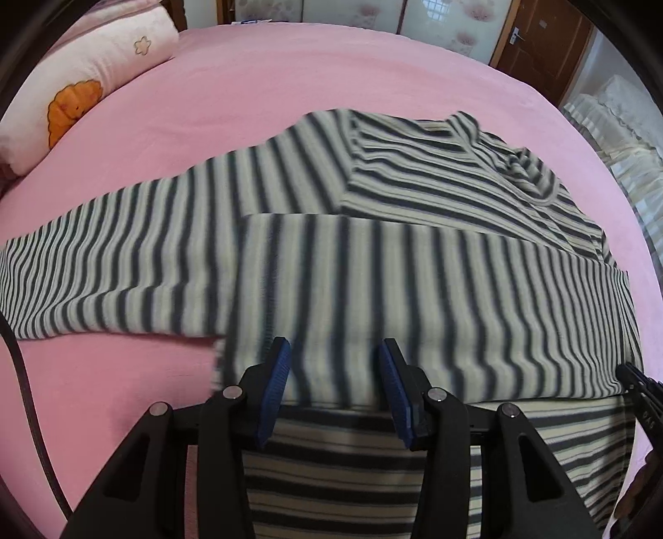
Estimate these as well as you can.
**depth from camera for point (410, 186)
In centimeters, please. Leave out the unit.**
16.5

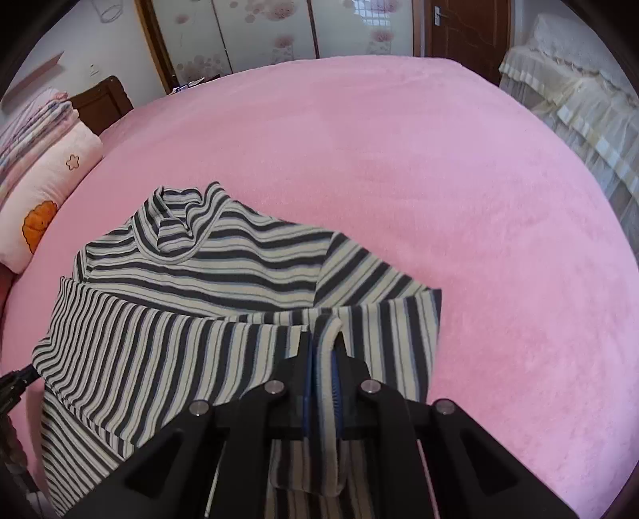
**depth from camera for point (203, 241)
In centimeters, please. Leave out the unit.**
20.1

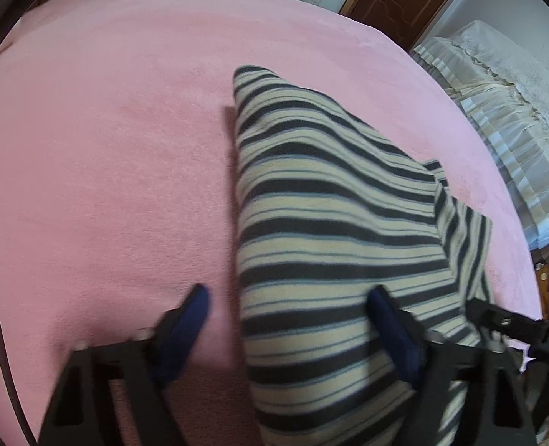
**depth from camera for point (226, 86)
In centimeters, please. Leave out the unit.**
19.0

